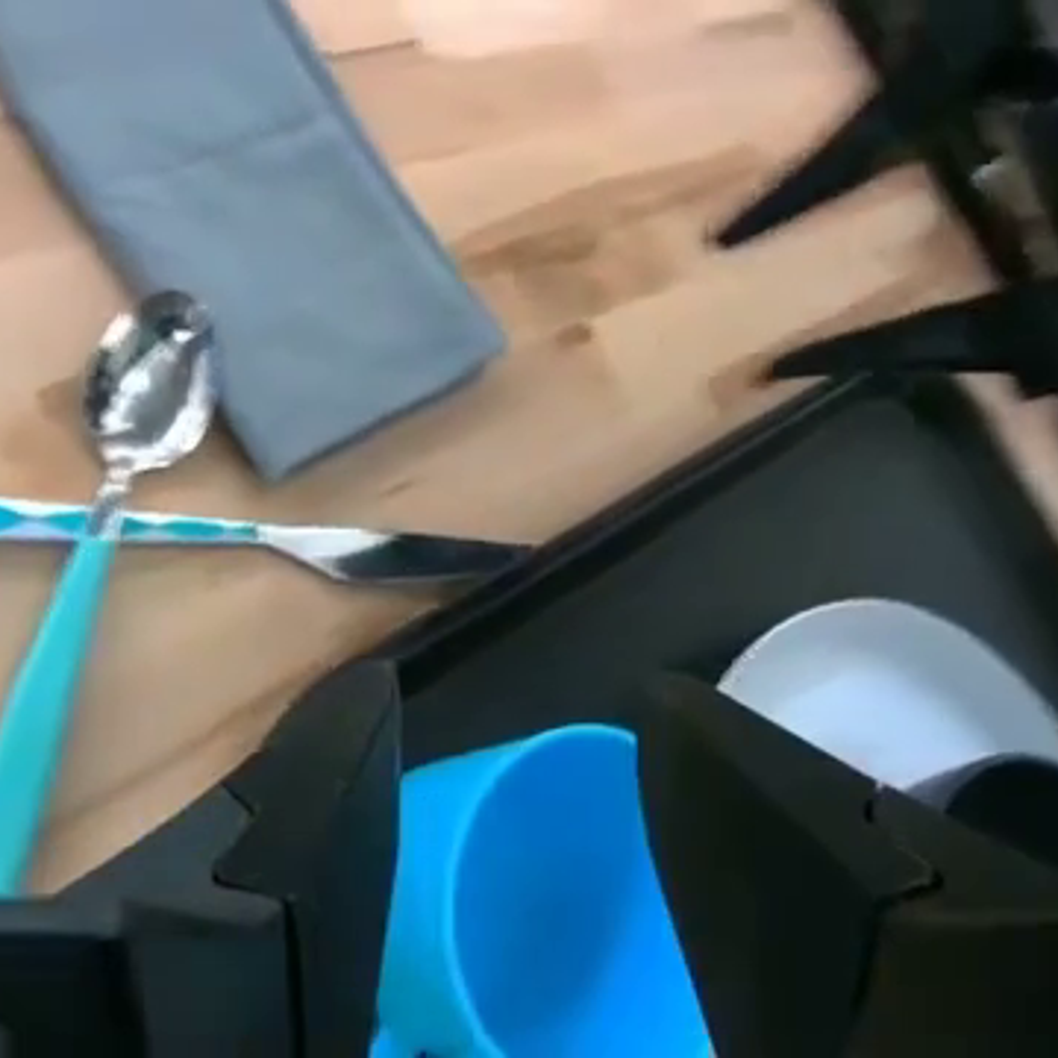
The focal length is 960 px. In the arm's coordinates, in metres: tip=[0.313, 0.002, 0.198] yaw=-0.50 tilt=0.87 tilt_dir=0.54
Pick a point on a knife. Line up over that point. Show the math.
Knife: at (365, 551)
Going straight down, the gripper lands at: (109, 822)
Gap right in the picture ≈ 0.073 m
Gap up in the picture ≈ 0.092 m
Picture right, in the arm's axes = (cos(yaw), sin(yaw)) = (cos(-0.50), sin(-0.50)) = (0.878, -0.479)
Picture up, in the arm's axes = (-sin(yaw), cos(yaw)) = (0.479, 0.878)
Move = gap right · picture right + gap up · picture up = 0.073 · (0.878, -0.479) + 0.092 · (0.479, 0.878) = (0.108, 0.046) m
New position = tip + move = (0.313, 0.002) + (0.108, 0.046) = (0.421, 0.048) m
Distance to move = √(0.108² + 0.046²) = 0.117 m
Lined up to begin with (within 0.02 m)? 0.117 ≥ 0.02, so no
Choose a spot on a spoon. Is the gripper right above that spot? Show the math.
Spoon: at (145, 383)
Going straight down, the gripper lands at: (109, 822)
Gap right in the picture ≈ -0.010 m (as if seen from straight overhead; perspective puts the point's pixel right of the landing spot)
Gap up in the picture ≈ 0.130 m
Picture right, in the arm's axes = (cos(yaw), sin(yaw)) = (cos(-0.50), sin(-0.50)) = (0.878, -0.479)
Picture up, in the arm's axes = (-sin(yaw), cos(yaw)) = (0.479, 0.878)
Move = gap right · picture right + gap up · picture up = -0.010 · (0.878, -0.479) + 0.130 · (0.479, 0.878) = (0.053, 0.119) m
New position = tip + move = (0.313, 0.002) + (0.053, 0.119) = (0.366, 0.121) m
Distance to move = √(0.053² + 0.119²) = 0.130 m
Lined up (within 0.02 m)? 0.130 ≥ 0.02, so no
